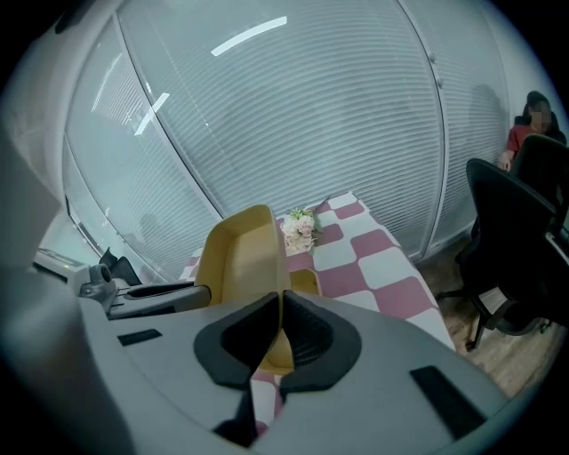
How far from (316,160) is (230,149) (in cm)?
31.1

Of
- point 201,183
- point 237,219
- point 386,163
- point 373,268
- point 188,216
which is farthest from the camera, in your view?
point 188,216

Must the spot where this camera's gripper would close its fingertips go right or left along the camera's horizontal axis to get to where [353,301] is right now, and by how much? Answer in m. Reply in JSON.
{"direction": "right", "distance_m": 0.122}

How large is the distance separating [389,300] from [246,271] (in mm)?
222

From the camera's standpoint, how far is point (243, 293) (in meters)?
0.147

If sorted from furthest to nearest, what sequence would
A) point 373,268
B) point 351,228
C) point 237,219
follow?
point 351,228 → point 373,268 → point 237,219

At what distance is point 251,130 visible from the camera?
38.9cm

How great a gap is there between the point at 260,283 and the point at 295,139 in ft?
1.442

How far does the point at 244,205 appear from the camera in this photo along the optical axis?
559 millimetres

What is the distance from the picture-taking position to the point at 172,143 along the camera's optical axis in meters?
0.381

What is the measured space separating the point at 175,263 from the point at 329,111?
1283 mm

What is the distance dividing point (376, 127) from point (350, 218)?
345 mm

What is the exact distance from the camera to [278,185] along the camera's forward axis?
0.501 metres

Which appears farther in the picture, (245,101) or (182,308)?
(245,101)

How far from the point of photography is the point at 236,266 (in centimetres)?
16.9

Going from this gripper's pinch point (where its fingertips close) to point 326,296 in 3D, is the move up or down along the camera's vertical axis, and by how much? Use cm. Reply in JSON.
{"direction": "down", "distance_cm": 7.7}

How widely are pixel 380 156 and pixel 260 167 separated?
45.5 cm

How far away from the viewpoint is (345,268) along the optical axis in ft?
0.811

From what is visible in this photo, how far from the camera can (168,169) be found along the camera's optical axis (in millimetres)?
454

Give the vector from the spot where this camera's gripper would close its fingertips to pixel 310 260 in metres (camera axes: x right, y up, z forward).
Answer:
(0.068, -0.031, 0.195)

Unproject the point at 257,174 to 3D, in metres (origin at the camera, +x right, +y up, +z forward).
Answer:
(-0.101, 0.188, 0.480)

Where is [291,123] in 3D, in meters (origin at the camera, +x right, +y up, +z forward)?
(0.022, 0.328, 0.372)

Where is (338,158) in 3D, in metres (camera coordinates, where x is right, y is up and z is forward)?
(0.191, 0.234, 0.429)

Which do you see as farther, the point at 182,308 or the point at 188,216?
the point at 188,216

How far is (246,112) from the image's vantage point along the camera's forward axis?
0.354m

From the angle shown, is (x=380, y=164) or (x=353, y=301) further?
(x=380, y=164)

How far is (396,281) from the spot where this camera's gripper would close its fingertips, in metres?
0.214
